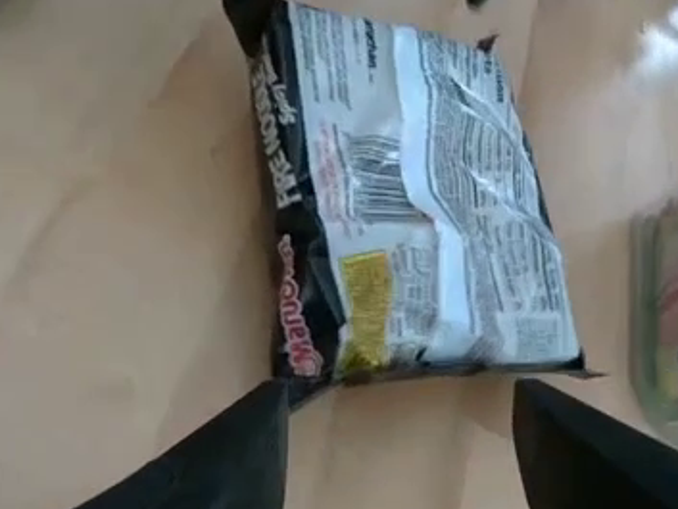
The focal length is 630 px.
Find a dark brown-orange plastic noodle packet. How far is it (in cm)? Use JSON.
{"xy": [419, 279], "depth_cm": 17.7}
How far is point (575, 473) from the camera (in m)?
0.082
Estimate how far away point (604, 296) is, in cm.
27.4
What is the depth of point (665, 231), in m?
0.288
